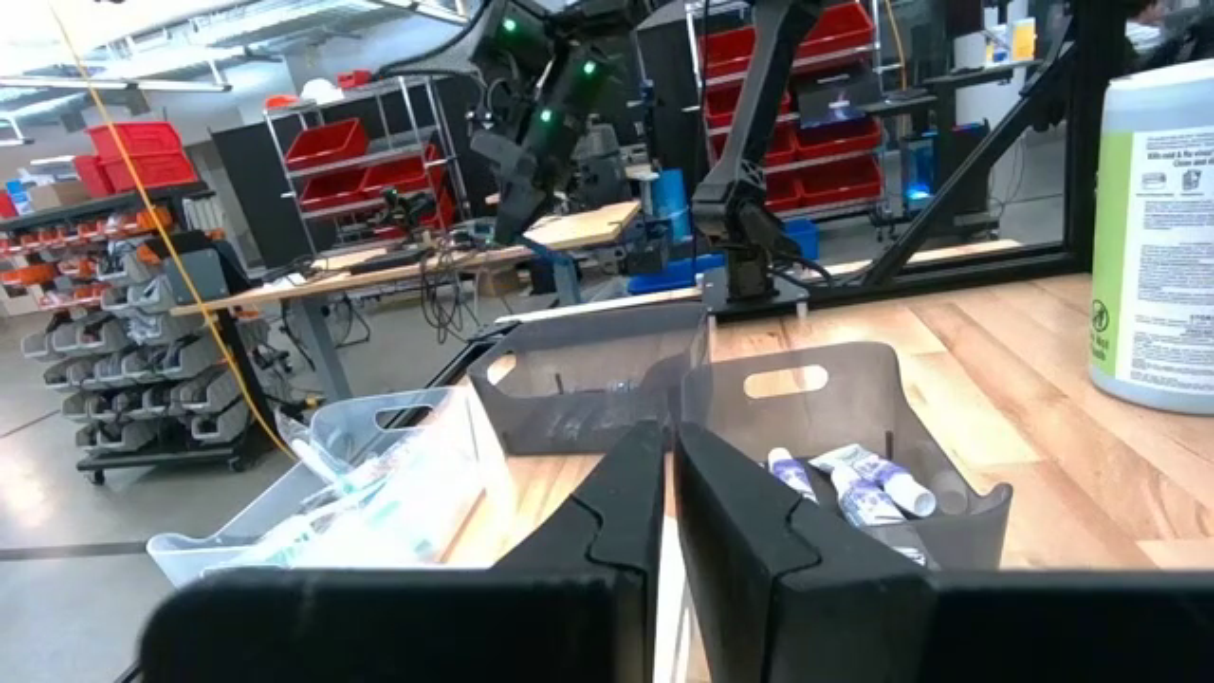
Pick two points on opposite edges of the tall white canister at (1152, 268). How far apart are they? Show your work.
Physical size ≈ 21.2 cm
Edge pixels: (1152, 73), (1152, 406)
Size in the image = 406 - 73 = 333 px
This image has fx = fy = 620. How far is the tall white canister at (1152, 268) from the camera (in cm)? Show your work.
Depth = focal length * physical size / size in the image = 620 * 21.2 / 333 = 39.5 cm
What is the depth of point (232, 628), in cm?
3.5
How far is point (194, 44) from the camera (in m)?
4.678
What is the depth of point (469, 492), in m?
0.477
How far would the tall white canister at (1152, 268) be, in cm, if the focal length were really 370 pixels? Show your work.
Depth = focal length * physical size / size in the image = 370 * 21.2 / 333 = 23.6 cm
